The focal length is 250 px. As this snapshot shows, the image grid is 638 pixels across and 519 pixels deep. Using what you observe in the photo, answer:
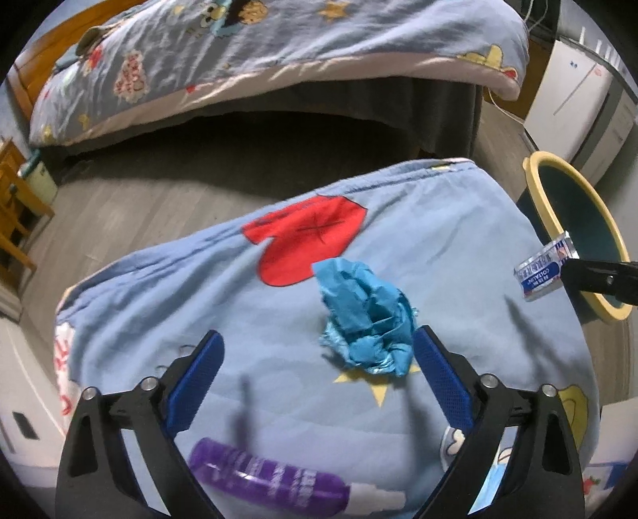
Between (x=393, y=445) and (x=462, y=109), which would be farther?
(x=462, y=109)

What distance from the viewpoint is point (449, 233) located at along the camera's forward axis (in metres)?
0.179

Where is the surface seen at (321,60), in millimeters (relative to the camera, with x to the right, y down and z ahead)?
(3, -291, 264)

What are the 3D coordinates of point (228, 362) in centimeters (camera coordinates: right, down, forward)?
(-5.8, 6.3, 14.1)

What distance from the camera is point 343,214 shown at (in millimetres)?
180

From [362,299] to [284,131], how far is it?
0.649 m

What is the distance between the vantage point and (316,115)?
65.7 centimetres

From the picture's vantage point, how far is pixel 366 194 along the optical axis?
0.619 ft

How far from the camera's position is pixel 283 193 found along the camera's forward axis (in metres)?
0.514

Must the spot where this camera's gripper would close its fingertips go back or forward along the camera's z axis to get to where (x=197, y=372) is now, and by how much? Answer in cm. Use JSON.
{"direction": "back", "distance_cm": 5.0}

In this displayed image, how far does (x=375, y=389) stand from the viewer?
0.134 m

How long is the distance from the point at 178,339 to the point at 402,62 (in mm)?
374

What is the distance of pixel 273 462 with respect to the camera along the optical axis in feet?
0.341

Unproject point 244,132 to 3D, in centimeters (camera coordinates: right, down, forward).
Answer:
(-22.4, -39.2, 63.4)

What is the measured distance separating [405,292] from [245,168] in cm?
53.0

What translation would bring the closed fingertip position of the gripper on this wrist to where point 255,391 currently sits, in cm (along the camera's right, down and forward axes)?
(-3.9, 4.4, 0.3)

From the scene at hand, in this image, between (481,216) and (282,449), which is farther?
(481,216)

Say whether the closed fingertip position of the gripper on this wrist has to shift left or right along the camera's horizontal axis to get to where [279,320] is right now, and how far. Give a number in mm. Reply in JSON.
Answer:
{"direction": "left", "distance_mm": 25}

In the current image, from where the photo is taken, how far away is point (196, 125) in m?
0.683

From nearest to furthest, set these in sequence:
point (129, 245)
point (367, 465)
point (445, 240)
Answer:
point (367, 465), point (445, 240), point (129, 245)

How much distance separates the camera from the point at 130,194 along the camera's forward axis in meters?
0.550

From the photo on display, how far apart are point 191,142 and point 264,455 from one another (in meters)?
0.812

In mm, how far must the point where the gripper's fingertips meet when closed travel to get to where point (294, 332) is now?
26

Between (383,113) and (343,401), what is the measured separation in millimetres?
447

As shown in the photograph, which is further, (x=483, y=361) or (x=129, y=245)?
(x=129, y=245)

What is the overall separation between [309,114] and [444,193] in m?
0.630

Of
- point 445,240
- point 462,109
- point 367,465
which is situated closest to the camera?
point 367,465
